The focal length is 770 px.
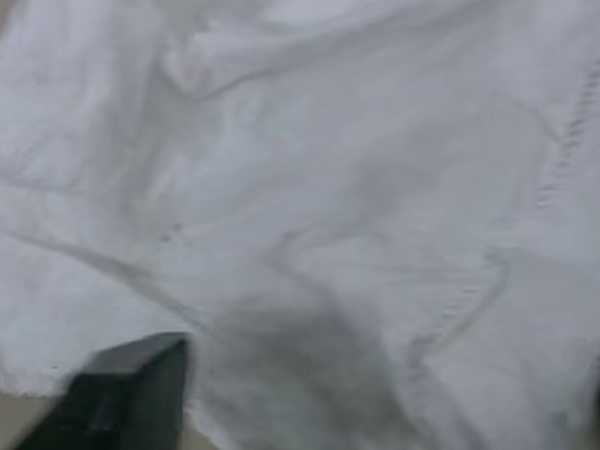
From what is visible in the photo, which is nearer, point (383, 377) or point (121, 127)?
point (383, 377)

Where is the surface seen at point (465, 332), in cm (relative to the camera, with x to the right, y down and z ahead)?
(2.1, 1.4, 9.6)

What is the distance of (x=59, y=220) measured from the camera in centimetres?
13.0

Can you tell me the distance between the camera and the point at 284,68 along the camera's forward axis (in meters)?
0.123

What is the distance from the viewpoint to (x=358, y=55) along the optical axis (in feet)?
0.396

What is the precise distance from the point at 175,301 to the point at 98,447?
50mm

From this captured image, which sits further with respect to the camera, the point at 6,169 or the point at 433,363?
the point at 6,169

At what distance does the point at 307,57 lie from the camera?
12.3 cm

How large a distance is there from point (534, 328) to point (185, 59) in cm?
7.0

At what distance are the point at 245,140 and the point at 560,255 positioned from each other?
5.1 cm

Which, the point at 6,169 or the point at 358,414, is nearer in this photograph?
the point at 358,414

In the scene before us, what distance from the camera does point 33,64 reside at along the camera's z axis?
0.444 ft

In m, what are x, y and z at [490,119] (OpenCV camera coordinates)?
(0.028, -0.015, 0.112)

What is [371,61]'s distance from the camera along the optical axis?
0.120 meters

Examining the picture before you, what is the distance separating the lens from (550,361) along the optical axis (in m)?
0.091

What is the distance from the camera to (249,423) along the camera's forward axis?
11.6cm

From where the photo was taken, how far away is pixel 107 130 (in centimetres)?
12.7

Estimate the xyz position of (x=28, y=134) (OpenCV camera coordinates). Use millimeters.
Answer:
(-47, -16, 134)

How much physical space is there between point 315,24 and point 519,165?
0.040m

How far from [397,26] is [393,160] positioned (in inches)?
0.81

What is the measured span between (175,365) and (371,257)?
35 millimetres
